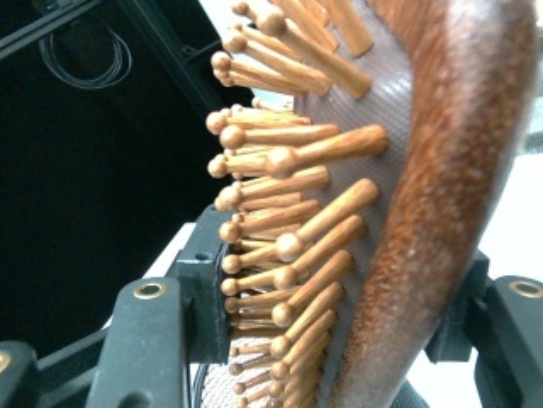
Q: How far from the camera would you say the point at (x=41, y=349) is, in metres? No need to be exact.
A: 1.11 m, roughly.
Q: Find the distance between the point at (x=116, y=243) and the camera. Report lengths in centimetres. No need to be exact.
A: It's about 127 cm away.
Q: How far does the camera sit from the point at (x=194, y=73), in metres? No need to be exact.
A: Roughly 1.31 m.
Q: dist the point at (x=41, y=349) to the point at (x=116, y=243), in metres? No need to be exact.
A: About 0.37 m apart.
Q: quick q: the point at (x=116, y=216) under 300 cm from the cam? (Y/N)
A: Y.
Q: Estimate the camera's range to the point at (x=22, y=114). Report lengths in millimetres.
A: Estimated at 1088 mm.
